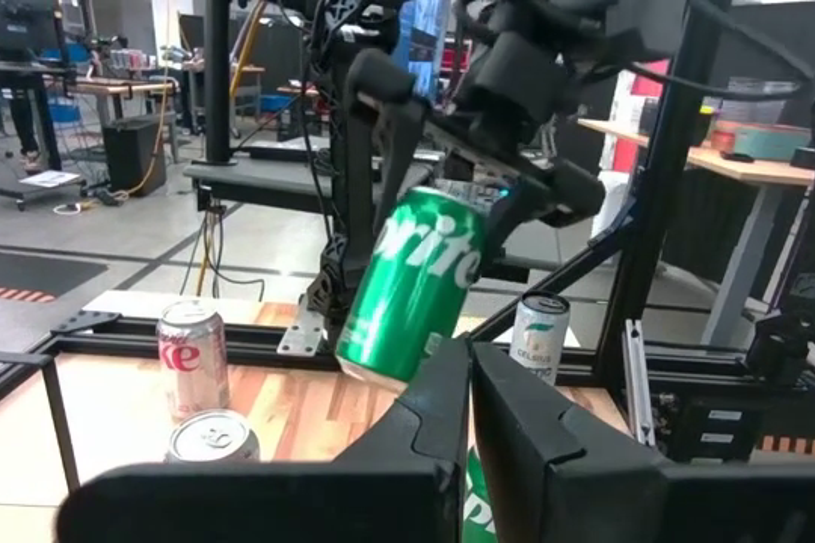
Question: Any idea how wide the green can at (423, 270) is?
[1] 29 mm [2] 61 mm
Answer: 2

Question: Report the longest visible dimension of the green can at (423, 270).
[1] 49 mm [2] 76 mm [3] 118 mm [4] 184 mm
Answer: 3

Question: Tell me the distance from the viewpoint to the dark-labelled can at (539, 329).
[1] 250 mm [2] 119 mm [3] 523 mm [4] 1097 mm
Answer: 3

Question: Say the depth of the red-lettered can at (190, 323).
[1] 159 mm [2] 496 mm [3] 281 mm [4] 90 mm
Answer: 2

